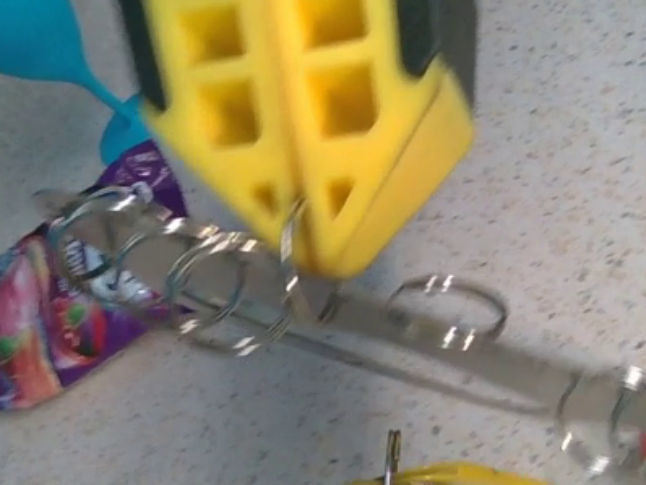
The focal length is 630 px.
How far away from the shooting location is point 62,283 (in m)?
0.376

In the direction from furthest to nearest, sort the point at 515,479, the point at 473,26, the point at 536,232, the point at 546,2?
the point at 546,2, the point at 536,232, the point at 515,479, the point at 473,26

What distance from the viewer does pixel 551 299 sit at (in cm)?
25.5

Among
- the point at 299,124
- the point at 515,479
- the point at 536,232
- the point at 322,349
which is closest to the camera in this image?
the point at 299,124

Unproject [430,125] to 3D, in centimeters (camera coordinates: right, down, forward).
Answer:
(1.7, -1.8, 9.7)

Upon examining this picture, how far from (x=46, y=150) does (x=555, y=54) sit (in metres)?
0.398

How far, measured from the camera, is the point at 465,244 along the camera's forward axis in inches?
11.40

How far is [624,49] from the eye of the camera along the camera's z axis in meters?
0.296

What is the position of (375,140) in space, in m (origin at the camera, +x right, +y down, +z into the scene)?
(0.008, -0.015, 0.096)

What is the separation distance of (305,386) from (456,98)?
0.715 feet

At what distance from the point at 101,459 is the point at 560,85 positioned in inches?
12.01

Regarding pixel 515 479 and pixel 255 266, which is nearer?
pixel 255 266

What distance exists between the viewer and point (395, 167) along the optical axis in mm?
97

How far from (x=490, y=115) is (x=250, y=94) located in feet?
0.778

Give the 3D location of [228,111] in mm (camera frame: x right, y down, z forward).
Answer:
(-16, -22, 109)

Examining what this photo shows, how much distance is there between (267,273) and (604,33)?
0.267m

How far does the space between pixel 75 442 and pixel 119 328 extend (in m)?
0.070

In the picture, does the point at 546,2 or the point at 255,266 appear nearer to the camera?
the point at 255,266

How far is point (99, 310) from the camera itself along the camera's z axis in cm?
35.3

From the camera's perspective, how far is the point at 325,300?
114 millimetres

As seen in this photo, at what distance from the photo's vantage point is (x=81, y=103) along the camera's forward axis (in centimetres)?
53.7

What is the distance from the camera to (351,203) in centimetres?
10.0

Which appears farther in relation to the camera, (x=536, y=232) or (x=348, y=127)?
(x=536, y=232)
